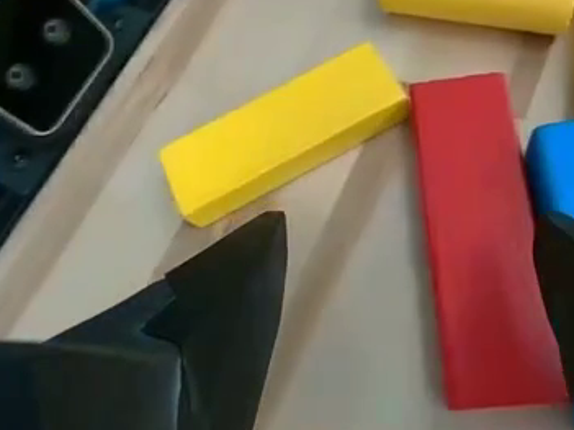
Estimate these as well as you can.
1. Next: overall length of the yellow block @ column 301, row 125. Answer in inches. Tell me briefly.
In real life, the yellow block @ column 301, row 125 is about 2.9 in long.
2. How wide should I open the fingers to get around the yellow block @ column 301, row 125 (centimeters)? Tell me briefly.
To grasp the yellow block @ column 301, row 125, the gripper must open about 2.6 cm.
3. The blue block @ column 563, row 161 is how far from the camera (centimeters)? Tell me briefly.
Along the camera's viewing axis, the blue block @ column 563, row 161 is 13.4 cm out.
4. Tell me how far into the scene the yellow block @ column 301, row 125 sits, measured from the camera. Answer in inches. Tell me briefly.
The depth of the yellow block @ column 301, row 125 is 6.3 in.
